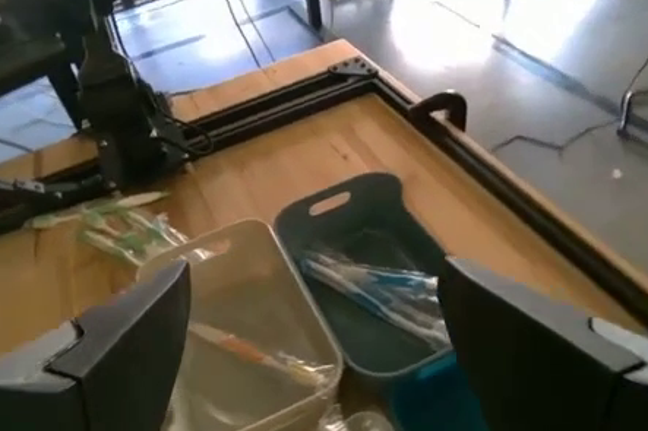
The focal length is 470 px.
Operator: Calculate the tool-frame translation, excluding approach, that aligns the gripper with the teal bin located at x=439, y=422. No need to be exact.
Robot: Right 12 centimetres, down 24 centimetres.
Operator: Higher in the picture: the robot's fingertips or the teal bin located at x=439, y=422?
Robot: The robot's fingertips.
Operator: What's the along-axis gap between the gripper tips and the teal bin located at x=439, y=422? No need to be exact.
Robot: 19 centimetres.
